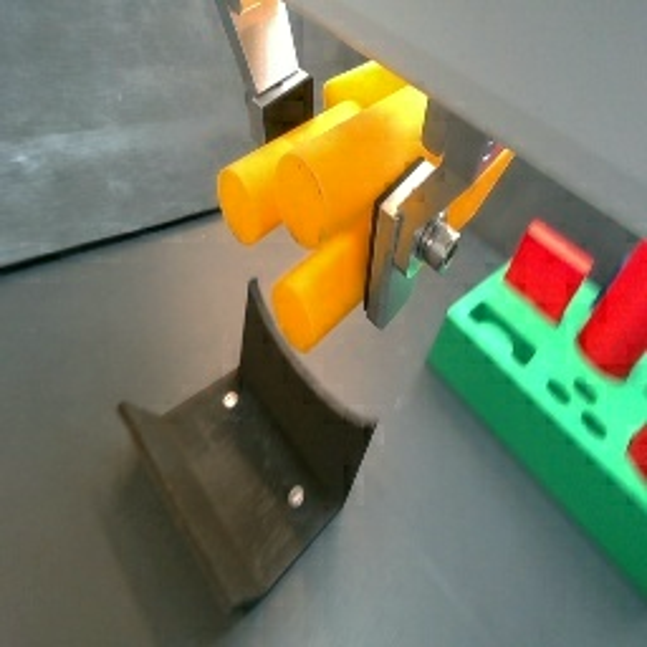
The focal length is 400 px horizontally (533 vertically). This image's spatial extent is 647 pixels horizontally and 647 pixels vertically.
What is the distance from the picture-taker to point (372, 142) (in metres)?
0.112

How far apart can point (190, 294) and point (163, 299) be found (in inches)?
1.00

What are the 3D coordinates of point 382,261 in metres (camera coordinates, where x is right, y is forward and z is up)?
(0.019, 0.115, 0.014)

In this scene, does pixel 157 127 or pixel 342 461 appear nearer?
pixel 342 461

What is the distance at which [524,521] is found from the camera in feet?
1.035

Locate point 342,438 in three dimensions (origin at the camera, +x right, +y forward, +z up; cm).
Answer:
(1.7, 25.5, -5.6)

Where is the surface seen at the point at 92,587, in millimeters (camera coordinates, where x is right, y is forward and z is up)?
(-125, 218, -111)

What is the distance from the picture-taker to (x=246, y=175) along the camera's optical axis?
0.393 feet

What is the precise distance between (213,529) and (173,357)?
129mm

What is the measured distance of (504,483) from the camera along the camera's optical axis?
0.333m

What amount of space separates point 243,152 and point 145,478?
12.91 inches

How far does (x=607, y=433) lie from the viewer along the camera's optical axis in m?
0.325

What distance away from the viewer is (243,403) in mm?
306

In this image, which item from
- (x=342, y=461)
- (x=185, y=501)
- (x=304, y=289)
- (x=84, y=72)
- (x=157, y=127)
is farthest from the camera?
(x=157, y=127)

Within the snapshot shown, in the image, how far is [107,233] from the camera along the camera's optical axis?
1.242 ft

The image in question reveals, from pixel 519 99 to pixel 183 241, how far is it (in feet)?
1.297

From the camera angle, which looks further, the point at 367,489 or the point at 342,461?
the point at 367,489

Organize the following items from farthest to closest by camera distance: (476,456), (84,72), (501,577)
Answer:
(84,72)
(476,456)
(501,577)

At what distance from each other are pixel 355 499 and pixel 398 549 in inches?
1.54

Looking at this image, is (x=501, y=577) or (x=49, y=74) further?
(x=49, y=74)

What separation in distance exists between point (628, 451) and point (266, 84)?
352mm

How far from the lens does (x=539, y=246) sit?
397mm

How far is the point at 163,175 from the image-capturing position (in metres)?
0.418
